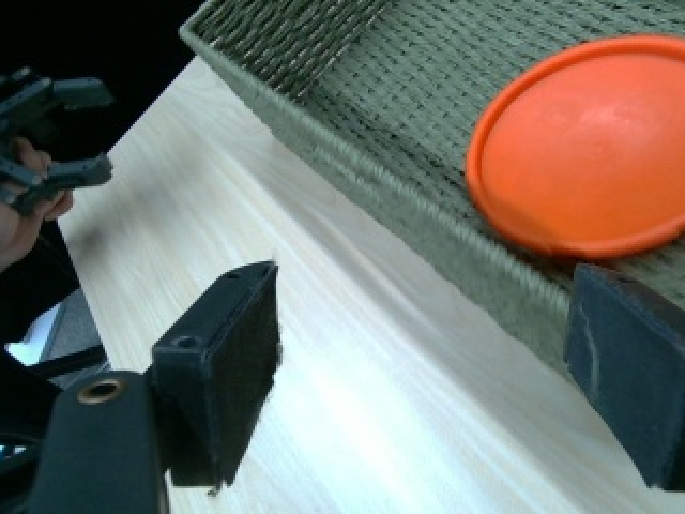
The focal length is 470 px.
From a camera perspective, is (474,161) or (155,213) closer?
(474,161)

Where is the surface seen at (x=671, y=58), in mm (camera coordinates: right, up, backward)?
(187, 113, -251)

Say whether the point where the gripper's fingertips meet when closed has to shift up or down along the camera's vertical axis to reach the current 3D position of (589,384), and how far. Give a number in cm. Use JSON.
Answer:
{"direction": "down", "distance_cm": 1.7}

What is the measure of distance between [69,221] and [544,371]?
0.565 meters

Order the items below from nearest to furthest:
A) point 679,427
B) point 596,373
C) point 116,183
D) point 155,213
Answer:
point 679,427 → point 596,373 → point 155,213 → point 116,183

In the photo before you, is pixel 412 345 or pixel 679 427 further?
pixel 412 345

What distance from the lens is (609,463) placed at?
0.208m

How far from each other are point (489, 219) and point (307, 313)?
14.7cm

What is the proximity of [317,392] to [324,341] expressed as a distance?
0.113ft

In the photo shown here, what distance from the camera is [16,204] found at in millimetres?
377

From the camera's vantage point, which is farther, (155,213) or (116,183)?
(116,183)

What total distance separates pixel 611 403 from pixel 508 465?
0.170m

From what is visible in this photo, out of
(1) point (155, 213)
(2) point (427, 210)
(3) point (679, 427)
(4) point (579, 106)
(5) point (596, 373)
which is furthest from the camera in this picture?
(1) point (155, 213)

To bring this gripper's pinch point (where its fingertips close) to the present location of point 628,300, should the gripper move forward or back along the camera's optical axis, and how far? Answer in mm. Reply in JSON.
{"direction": "back", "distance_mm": 33}

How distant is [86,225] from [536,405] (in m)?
0.523

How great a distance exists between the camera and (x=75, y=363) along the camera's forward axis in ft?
4.913

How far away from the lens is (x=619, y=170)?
24.1 centimetres

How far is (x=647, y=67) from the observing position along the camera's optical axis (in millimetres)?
256

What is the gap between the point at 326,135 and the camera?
222 millimetres

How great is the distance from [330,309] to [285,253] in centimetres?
7.0

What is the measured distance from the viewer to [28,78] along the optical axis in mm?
420

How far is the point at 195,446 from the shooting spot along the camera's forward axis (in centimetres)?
7.2

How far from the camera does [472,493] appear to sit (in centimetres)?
23.4

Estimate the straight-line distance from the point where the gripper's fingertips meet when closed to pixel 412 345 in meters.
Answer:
0.181

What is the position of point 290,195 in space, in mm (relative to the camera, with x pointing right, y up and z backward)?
(-44, 52, -397)

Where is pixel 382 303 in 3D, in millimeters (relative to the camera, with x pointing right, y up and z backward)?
(27, -31, -308)

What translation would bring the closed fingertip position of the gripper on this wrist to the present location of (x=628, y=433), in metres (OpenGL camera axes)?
(0.033, -0.022, 0.034)
